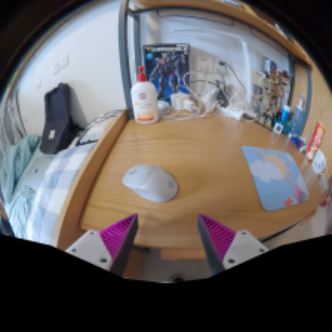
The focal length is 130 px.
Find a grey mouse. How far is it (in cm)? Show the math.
Location: (150, 182)
Endpoints: (143, 196), (161, 169)
Span in the image = √((161 − 143)² + (196 − 169)²) = 32 px
Real span ≈ 6.1 cm
Depth = focal length × real span / span in the image = 130 × 6.1 / 32 = 24.8 cm
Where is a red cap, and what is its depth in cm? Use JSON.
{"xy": [141, 77], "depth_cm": 31.6}
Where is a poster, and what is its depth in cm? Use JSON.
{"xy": [166, 64], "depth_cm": 41.1}
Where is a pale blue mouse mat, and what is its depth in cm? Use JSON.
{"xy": [276, 175], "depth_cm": 25.6}
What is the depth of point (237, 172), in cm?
27.5
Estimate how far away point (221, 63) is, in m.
0.415
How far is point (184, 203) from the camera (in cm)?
23.2
